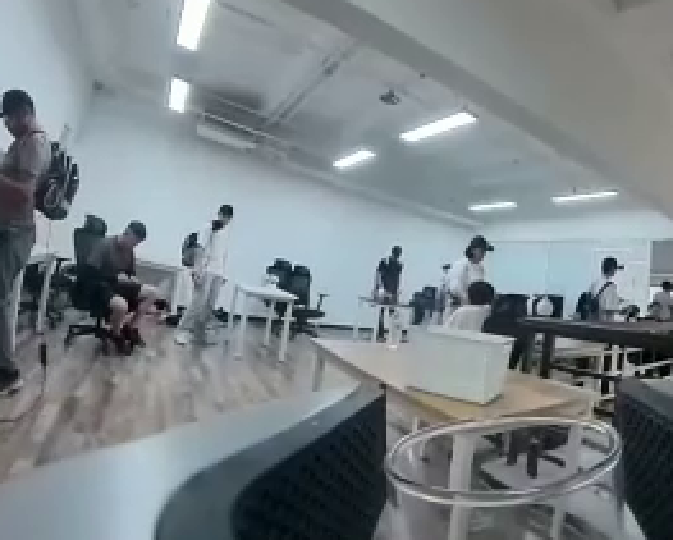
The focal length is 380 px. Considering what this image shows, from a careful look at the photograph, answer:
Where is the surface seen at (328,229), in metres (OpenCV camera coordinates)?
(-0.154, -0.741, 7.361)

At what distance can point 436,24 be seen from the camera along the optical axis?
1515 mm

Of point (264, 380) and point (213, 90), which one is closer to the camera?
point (264, 380)

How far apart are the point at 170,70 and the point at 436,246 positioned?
5.477 metres

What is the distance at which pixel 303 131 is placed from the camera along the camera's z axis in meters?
6.753

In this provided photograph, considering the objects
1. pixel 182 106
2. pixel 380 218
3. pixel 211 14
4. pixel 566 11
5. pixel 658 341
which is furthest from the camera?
pixel 380 218

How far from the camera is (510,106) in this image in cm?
181.2

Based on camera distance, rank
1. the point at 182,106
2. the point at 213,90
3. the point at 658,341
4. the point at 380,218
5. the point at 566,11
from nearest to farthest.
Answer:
1. the point at 658,341
2. the point at 566,11
3. the point at 182,106
4. the point at 213,90
5. the point at 380,218

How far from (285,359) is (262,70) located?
366.7cm

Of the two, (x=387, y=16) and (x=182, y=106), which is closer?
(x=387, y=16)

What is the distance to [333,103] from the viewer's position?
19.099ft

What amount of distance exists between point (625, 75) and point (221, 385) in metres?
4.381

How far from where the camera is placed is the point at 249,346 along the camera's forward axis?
17.514 feet

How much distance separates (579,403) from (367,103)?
206.92 inches

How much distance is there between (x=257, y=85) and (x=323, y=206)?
2514 mm

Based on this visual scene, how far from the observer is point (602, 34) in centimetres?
205.9

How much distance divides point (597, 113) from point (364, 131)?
197.64 inches

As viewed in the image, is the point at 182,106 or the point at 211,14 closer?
the point at 211,14

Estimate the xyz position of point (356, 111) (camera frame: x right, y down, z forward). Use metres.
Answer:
(0.212, -2.459, 5.884)

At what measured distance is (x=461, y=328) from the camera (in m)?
2.495

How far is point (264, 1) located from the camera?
344.5 centimetres

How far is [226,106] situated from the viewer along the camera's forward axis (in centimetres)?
625.7

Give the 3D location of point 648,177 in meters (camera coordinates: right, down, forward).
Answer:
(2.553, -0.717, 2.433)
